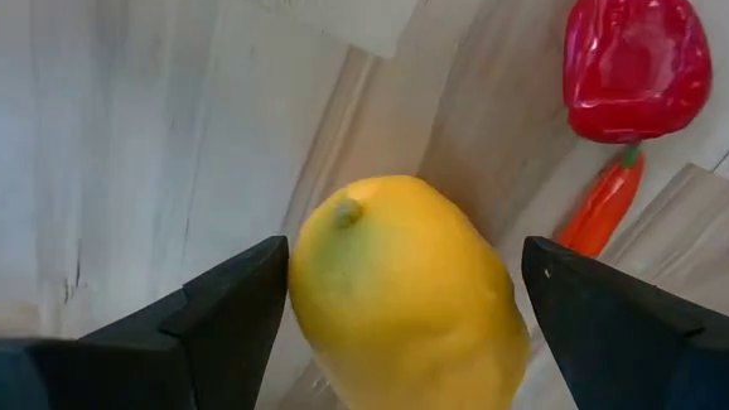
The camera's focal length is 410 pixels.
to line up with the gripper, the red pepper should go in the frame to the left.
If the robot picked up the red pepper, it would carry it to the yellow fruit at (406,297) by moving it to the left in the frame.
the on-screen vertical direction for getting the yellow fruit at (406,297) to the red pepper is up
